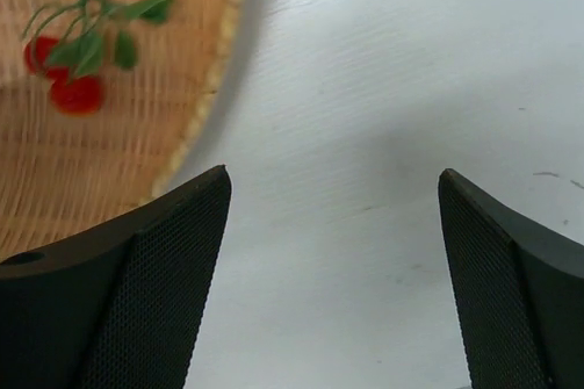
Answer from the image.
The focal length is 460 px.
What's the approach-axis offset to the fruit bowl at (50, 157) from the fingertips in cm? Roughly is fine.
Approximately 8 cm.
The fruit bowl at (50, 157) on the left side of the tool? Answer yes or no.
Yes.
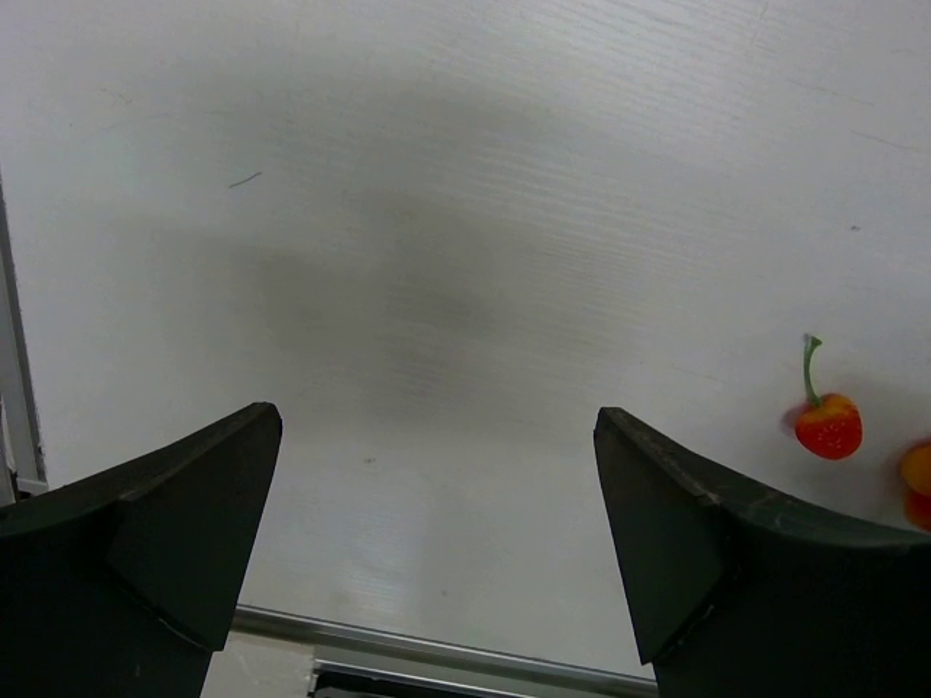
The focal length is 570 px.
What's the approach-axis offset to the stemmed red fruit at (828, 425) from the fingertips in cm? Roughly is fine.
Approximately 5 cm.
The stemmed red fruit at (828, 425) on the left side of the tool? Answer yes or no.
No.
